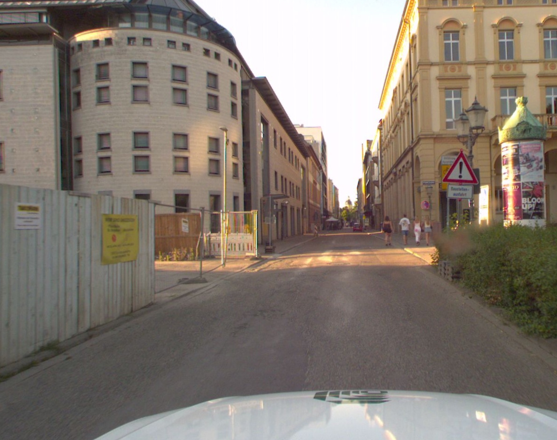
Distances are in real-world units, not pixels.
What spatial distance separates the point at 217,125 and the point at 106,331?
806 inches

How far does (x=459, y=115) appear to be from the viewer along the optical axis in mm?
11162

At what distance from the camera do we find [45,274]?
244 inches

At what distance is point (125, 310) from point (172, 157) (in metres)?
17.6

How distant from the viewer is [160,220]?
67.5 ft

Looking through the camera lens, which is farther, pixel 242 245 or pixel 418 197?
pixel 418 197

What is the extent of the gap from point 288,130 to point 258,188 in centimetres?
1884

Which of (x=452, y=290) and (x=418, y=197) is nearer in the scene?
(x=452, y=290)

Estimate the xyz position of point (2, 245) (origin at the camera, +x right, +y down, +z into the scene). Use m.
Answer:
(-2.96, 0.27, 5.49)

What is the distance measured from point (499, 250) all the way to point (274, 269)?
9.04 meters

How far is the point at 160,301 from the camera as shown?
940 centimetres

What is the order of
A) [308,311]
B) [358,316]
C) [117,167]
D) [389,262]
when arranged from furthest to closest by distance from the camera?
[117,167], [389,262], [308,311], [358,316]

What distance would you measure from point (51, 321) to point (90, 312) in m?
0.89

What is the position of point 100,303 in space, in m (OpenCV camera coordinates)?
(-2.66, 1.26, 7.49)

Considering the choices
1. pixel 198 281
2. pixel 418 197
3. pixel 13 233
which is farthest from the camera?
pixel 418 197

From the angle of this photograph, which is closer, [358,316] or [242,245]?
[358,316]

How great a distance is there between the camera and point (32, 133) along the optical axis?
25.0 meters

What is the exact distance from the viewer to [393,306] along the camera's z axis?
7.72 metres

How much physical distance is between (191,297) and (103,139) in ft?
56.8

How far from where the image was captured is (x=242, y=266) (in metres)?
16.8

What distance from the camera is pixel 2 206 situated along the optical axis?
5.48m

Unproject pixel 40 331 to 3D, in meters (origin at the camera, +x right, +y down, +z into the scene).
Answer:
(-2.87, 1.36, 6.12)

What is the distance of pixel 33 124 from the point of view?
24914 mm
